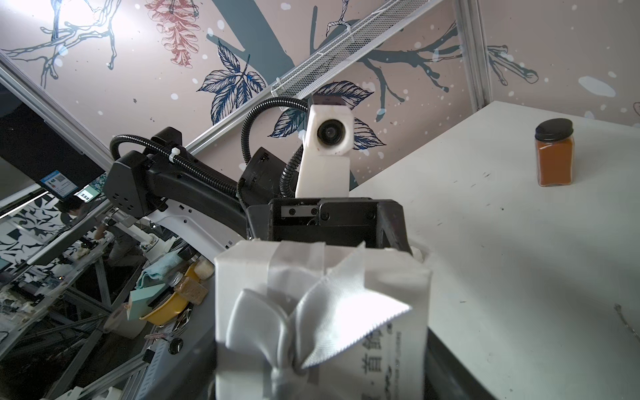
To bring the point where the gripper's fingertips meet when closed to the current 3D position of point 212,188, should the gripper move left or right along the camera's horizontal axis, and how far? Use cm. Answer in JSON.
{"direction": "left", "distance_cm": 14.6}

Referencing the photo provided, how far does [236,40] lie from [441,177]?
61.2 centimetres

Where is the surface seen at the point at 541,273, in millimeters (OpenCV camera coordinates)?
(325, 103, 327)

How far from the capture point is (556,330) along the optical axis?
0.277 meters

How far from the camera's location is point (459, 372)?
0.211ft

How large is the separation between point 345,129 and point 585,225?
0.430 m

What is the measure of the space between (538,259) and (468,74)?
1.874 feet

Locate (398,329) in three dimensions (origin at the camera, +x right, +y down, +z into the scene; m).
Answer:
(0.026, 0.040, 0.074)

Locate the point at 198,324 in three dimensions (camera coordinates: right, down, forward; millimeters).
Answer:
(-358, 353, 669)

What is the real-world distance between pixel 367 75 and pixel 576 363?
2.165 ft

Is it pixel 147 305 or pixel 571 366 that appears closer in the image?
pixel 571 366

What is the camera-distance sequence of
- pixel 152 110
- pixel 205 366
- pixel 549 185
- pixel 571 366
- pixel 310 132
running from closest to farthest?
pixel 205 366
pixel 310 132
pixel 571 366
pixel 549 185
pixel 152 110

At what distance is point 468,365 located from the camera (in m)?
0.293

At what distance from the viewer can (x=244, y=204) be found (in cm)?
28.5

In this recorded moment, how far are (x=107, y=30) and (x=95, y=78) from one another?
11.2 centimetres

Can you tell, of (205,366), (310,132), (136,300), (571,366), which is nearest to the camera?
(205,366)

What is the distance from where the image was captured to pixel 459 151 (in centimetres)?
59.7

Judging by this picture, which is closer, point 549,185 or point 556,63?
point 549,185

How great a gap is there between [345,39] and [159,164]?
1.656 ft

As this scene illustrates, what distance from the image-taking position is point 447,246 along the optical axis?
0.433 m

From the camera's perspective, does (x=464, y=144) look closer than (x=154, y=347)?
Yes

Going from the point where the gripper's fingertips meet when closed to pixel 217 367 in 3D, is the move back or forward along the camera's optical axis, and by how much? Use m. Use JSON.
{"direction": "back", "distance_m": 0.022}

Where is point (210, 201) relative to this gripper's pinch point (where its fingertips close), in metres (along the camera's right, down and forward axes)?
(-0.147, -0.046, 0.209)

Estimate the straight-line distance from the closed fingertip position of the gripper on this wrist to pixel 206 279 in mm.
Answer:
842

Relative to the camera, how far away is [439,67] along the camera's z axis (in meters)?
0.669

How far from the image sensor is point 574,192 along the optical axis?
0.380 m

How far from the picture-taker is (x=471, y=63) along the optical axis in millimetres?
660
